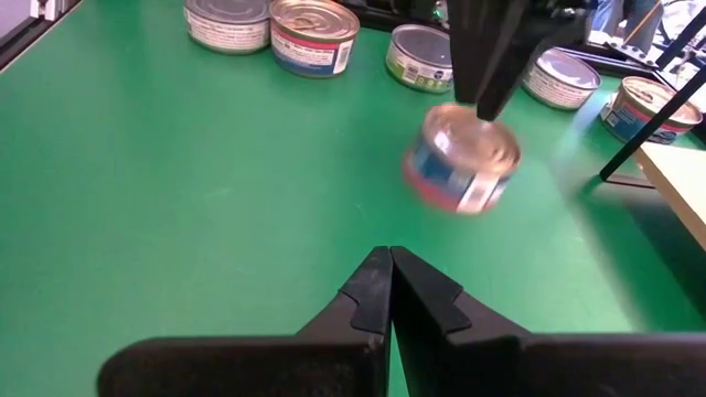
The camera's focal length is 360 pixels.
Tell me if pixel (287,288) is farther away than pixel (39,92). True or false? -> False.
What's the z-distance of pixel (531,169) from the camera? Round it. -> ~0.33 metres.
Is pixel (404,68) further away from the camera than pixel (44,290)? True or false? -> True.
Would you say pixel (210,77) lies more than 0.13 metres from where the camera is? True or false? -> True.
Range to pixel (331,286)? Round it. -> ~0.21 metres.
